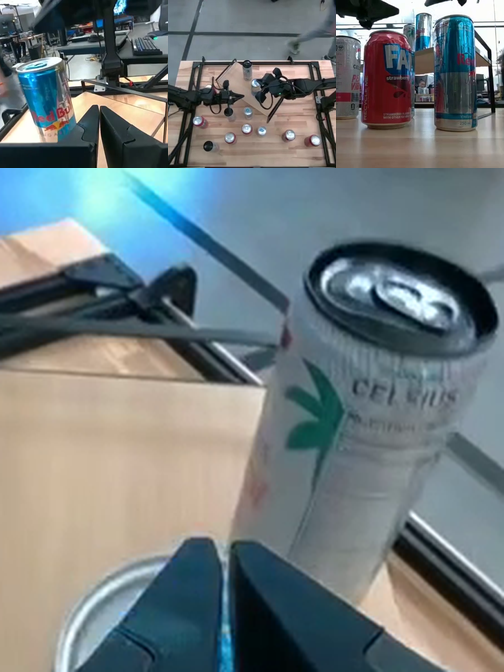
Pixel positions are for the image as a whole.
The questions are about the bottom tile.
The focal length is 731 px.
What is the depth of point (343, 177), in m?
2.78
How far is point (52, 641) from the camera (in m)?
0.28
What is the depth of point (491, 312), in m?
0.20
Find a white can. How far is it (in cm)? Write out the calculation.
Position in the image: (379, 417)
Opposite edges: (274, 368), (443, 452)
Size in pixels = √((443 − 274)² + (452 − 368)²) = 189 px
True size ≈ 5.3 cm
Depth = focal length × true size ÷ size in pixels = 731 × 5.3 ÷ 189 = 20.5 cm
